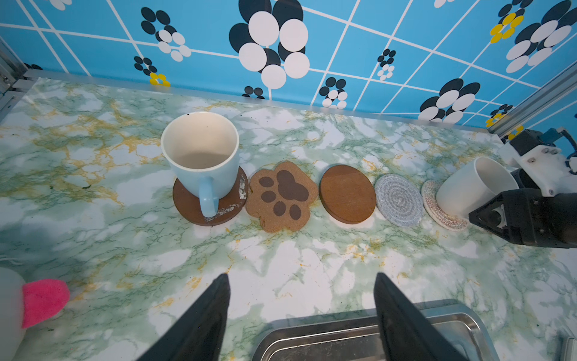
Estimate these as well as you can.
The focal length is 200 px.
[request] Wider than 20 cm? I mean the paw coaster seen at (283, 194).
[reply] No
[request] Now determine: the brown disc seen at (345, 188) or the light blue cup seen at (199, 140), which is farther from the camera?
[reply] The brown disc
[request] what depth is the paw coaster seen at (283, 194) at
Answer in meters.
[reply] About 0.354 m
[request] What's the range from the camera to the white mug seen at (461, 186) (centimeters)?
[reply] About 35.7 cm
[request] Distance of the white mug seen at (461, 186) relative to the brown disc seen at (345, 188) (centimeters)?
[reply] About 20.0 cm
